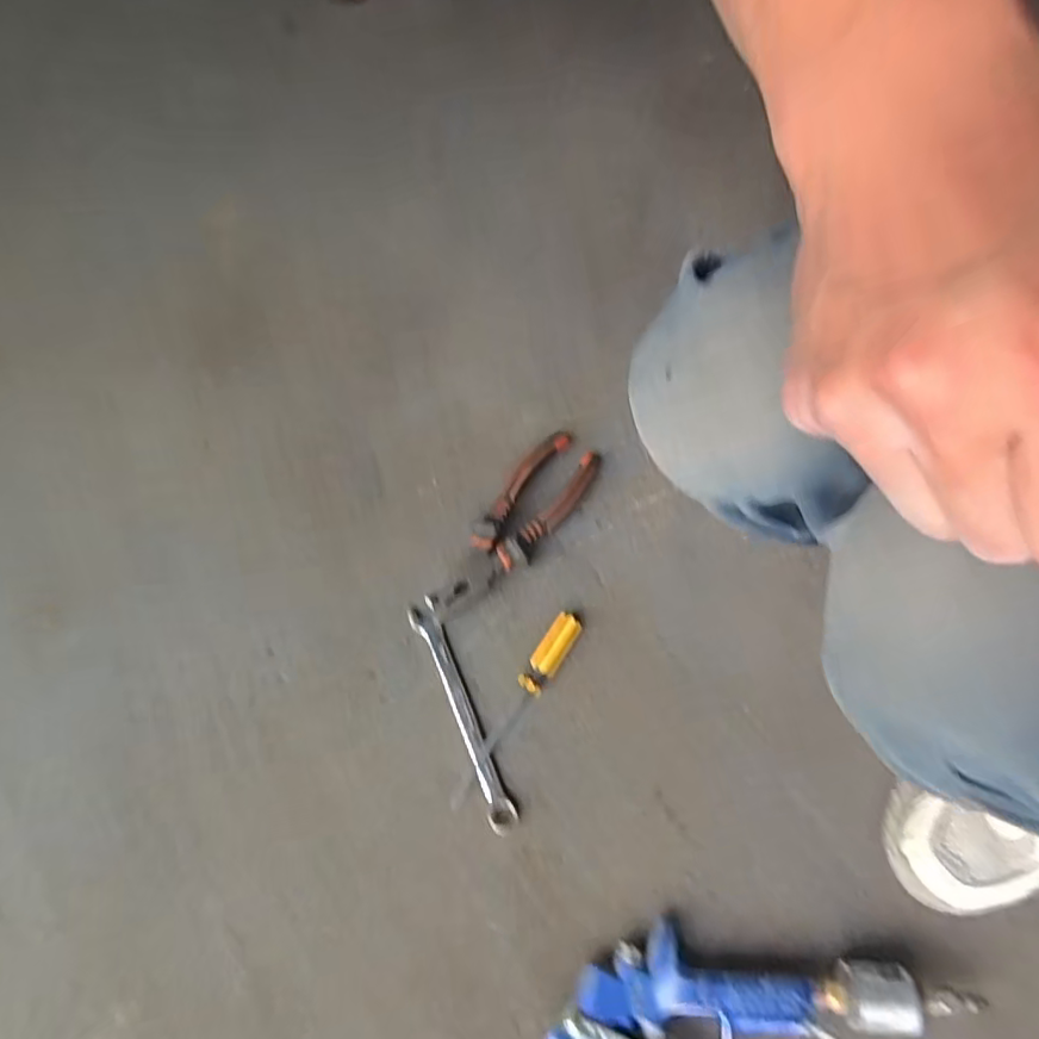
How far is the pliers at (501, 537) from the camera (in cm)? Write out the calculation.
Edges: (574, 435), (439, 621)
True span parallel to the image plane ≈ 19.2 cm
Span in pixels = √((574 - 439)² + (621 - 435)²) = 230 px
Focal length ≈ 670 px
Distance = focal length · true span / span in pixels = 670 · 19.2 / 230 = 55.9 cm
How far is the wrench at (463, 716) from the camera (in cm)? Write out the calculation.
Edges: (420, 605), (509, 830)
True span parallel to the image plane ≈ 18.9 cm
Span in pixels = √((509 - 420)² + (830 - 605)²) = 242 px
Distance = focal length · true span / span in pixels = 670 · 18.9 / 242 = 52.3 cm
